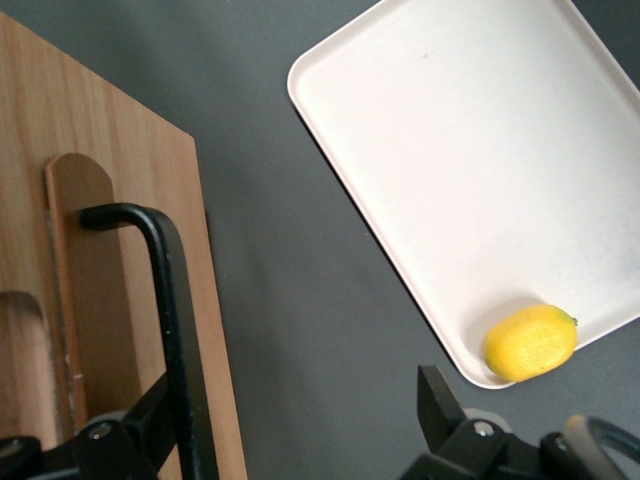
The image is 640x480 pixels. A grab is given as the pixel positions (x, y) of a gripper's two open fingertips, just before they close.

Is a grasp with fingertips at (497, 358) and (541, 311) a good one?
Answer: No

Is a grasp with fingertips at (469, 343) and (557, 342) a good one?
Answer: No

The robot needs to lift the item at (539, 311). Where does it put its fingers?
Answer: [[498, 302], [556, 371]]

